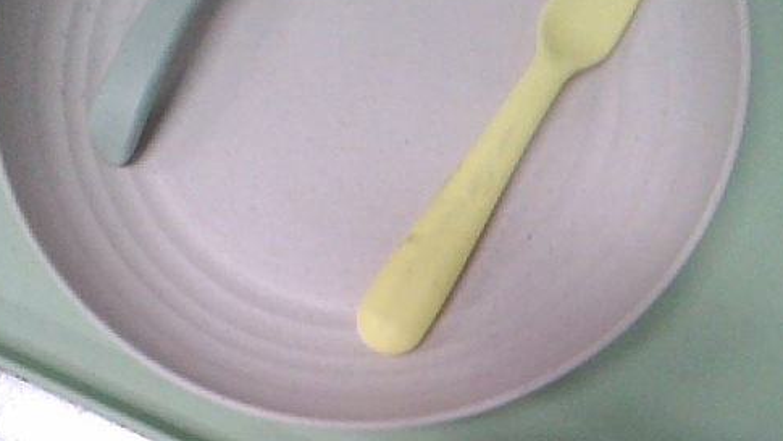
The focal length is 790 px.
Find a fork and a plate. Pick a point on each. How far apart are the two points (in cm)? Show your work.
Fork: at (586, 16), depth: about 25.7 cm
Plate: at (343, 78), depth: about 26.0 cm
Difference across the image: about 8.1 cm
Depth difference = 26.0 - 25.7 = 0.3 cm
Distance = sqrt(difference across the image^2 + depth difference^2) = sqrt(8.1^2 + 0.3^2) = 8.1 cm
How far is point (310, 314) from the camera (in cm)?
25.1
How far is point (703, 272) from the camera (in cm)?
25.1
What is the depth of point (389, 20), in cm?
26.2
